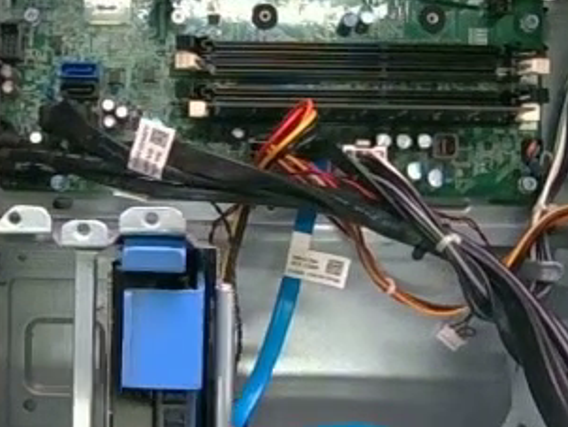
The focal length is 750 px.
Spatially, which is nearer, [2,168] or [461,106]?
[2,168]

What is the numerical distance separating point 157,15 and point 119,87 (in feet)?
0.119

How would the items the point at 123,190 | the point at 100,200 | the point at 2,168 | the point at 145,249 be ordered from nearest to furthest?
the point at 145,249, the point at 123,190, the point at 2,168, the point at 100,200

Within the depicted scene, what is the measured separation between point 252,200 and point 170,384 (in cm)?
9.9

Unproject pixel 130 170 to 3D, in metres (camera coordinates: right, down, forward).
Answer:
(-0.056, -0.016, 0.266)

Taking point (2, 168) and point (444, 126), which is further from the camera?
point (444, 126)

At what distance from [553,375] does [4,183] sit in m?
0.230

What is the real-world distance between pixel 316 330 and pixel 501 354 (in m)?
0.087

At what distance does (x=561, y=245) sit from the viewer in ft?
1.074

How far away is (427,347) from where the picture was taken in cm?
36.4

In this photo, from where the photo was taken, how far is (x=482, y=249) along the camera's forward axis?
29.2 cm

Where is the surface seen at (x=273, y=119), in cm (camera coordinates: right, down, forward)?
(-0.5, -4.1, 33.0)

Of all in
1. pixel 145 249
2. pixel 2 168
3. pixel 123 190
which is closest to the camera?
pixel 145 249

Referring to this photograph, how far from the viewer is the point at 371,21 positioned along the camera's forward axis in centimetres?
34.0

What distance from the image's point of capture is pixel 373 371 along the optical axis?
14.20 inches

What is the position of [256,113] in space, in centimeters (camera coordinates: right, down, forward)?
(-1.2, -4.2, 31.8)

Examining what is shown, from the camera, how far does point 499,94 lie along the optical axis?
344 mm

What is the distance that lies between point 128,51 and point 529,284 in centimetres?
19.9

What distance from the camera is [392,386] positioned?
0.362 metres

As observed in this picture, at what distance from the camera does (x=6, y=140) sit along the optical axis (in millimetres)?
299

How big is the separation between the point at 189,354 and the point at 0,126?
175 mm

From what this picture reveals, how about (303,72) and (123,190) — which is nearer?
(123,190)

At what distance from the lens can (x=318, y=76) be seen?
1.094 feet
